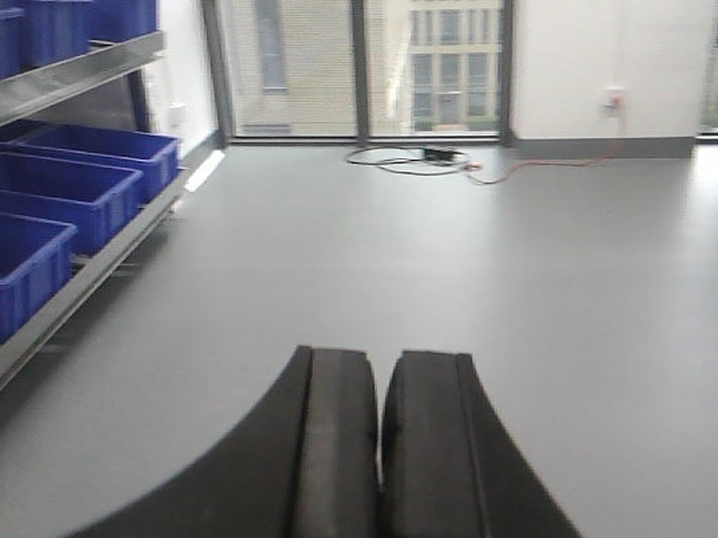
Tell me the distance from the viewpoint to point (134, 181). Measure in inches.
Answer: 85.8 in
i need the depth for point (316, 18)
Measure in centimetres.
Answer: 358.5 cm
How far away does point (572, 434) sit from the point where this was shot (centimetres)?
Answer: 146.6 cm
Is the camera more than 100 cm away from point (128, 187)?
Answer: yes
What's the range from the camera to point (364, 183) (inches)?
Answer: 125.4 in
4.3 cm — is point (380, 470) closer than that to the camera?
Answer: no
